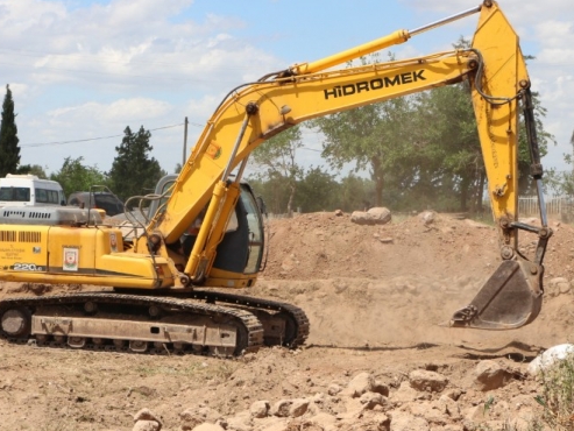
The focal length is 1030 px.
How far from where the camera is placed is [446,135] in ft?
127

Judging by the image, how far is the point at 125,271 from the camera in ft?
40.2

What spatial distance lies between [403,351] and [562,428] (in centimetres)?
673

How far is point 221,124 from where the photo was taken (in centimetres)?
1218

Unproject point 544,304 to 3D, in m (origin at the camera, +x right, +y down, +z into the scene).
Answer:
(3.75, 1.30, 14.98)

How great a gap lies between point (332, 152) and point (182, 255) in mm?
30788

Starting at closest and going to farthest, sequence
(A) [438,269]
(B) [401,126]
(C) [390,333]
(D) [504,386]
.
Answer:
(D) [504,386] < (C) [390,333] < (A) [438,269] < (B) [401,126]

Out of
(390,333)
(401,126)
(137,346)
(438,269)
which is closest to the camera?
(137,346)

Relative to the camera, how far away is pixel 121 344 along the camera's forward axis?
40.7 ft

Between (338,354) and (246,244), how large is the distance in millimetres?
1731

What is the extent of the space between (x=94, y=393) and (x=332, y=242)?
1263cm

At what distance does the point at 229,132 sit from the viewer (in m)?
12.1

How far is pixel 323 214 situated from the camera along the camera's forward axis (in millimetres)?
23164

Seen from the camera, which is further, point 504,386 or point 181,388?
point 181,388

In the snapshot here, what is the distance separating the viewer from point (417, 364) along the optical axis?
10.6 meters

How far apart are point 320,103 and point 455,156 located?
26529mm

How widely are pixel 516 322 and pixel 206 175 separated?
4027 mm

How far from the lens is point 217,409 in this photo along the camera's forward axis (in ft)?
27.7

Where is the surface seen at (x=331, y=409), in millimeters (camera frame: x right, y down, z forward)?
(316, 1384, 7361)

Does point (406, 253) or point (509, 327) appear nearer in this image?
point (509, 327)

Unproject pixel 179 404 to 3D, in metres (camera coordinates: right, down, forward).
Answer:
(-0.91, 1.61, 8.78)

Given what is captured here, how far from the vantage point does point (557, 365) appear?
6579 millimetres

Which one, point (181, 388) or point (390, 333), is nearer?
point (181, 388)
